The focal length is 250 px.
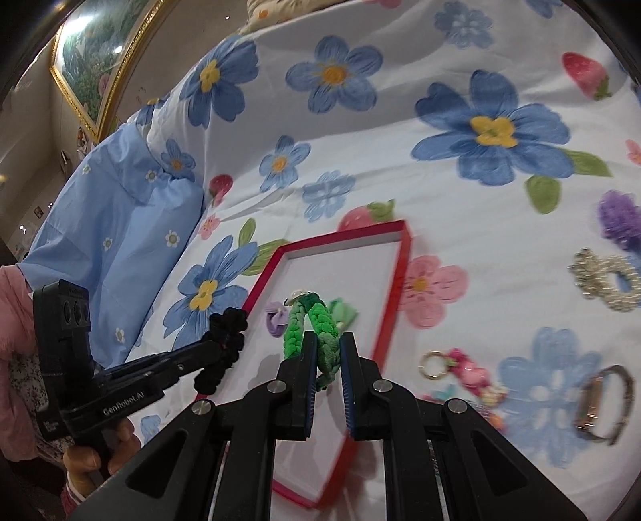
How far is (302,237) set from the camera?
1.342 ft

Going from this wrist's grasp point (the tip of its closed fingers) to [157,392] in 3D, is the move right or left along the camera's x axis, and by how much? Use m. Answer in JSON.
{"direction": "left", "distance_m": 0.105}

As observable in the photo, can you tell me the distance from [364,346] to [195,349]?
5.85 inches

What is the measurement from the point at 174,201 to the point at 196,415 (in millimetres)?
739

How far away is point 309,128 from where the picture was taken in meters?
0.43

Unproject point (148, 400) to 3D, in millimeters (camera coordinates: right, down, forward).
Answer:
(-107, 76, 106)

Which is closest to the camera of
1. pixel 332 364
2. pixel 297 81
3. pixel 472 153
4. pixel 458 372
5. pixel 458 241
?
pixel 332 364

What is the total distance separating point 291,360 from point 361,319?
15.3 centimetres

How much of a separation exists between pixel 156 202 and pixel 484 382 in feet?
2.81

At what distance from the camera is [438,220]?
25.6 cm

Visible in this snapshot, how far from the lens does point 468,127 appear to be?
11.69 inches

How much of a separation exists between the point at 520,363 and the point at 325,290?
0.23 metres

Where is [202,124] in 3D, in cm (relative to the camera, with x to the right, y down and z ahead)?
(-31.3, -38.3, 48.2)

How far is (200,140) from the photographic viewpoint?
527mm

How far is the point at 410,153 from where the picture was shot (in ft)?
1.13

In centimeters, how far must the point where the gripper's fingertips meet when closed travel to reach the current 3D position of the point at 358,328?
11.4

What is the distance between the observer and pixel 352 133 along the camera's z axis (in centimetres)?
41.1

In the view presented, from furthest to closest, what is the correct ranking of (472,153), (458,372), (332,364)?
(472,153), (458,372), (332,364)

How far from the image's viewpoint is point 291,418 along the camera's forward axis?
0.07m

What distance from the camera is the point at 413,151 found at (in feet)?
1.13

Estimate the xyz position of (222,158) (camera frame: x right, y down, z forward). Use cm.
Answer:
(-27.1, -30.7, 55.6)

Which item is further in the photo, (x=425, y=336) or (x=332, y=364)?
(x=425, y=336)

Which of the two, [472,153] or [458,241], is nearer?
[458,241]

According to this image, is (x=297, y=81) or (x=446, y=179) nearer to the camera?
(x=446, y=179)

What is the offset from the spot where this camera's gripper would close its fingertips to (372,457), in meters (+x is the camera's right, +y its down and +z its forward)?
(0.035, 0.103, 0.020)

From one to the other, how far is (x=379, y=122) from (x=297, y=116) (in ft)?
0.54

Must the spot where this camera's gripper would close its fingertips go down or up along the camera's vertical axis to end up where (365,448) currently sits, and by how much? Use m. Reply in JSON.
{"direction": "down", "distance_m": 0.099}
